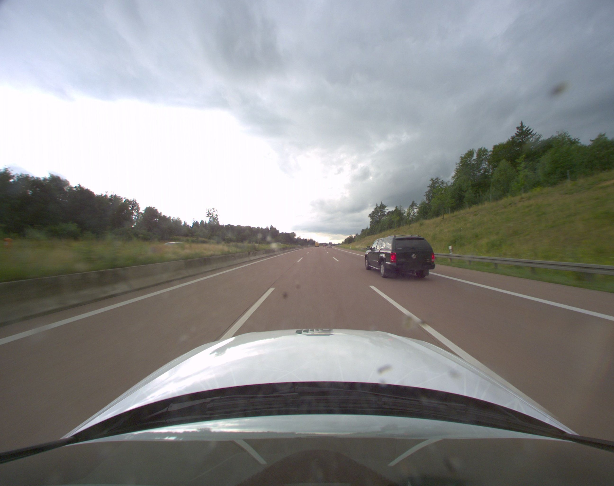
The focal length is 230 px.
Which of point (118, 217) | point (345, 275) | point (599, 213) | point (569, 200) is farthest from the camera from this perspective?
point (118, 217)

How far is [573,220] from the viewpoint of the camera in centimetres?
1535

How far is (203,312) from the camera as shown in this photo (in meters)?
5.21

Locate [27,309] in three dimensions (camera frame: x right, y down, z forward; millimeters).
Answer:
(-6077, 1430, 4915)

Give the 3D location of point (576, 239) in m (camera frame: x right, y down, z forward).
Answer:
(15.39, -0.11, 13.32)

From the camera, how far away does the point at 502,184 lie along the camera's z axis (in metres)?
45.6

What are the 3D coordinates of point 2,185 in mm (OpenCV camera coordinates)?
(-40905, -7260, 30447)

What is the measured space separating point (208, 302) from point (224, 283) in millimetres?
3225

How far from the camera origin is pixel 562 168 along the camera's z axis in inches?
1142

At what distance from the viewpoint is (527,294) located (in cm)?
652

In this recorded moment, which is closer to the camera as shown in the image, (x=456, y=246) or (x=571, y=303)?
(x=571, y=303)

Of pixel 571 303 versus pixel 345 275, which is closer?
pixel 571 303

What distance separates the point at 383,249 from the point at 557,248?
10.9 m

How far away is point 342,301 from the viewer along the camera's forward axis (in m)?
6.08

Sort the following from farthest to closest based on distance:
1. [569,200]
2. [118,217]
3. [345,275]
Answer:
1. [118,217]
2. [569,200]
3. [345,275]

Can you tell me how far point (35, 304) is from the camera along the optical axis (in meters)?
5.08

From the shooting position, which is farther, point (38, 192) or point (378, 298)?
point (38, 192)

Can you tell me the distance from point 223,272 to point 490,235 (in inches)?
901

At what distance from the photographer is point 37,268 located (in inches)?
224

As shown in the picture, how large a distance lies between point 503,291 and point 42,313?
11909mm

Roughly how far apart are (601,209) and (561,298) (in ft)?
49.2

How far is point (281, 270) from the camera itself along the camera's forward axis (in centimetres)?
1349

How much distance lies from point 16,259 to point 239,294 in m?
5.80
